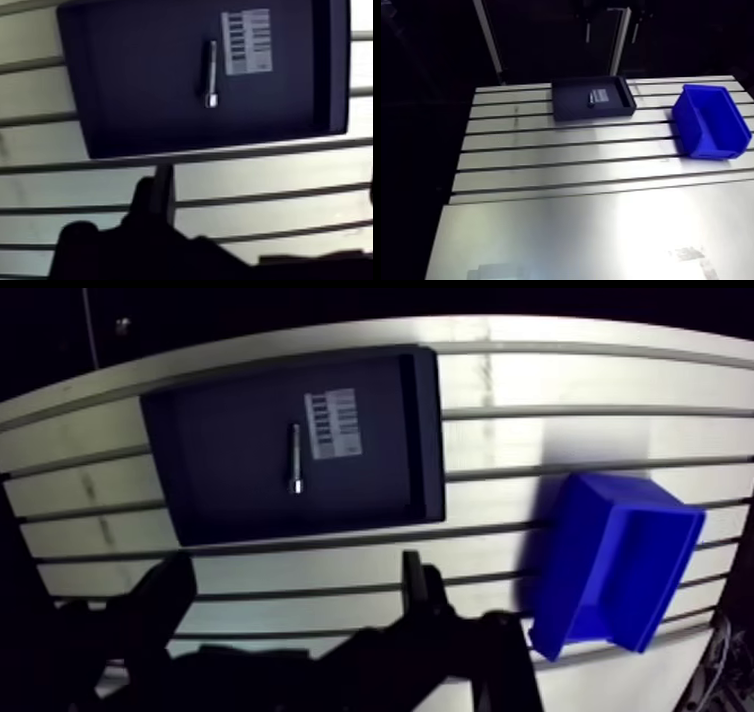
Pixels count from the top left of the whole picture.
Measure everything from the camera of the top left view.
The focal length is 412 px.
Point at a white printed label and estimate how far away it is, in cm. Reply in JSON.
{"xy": [247, 41], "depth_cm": 30.7}
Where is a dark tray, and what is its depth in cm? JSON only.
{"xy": [127, 102], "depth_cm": 32.7}
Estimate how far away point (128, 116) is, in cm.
33.2
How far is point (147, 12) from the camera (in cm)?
29.6
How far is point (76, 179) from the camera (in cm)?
36.7
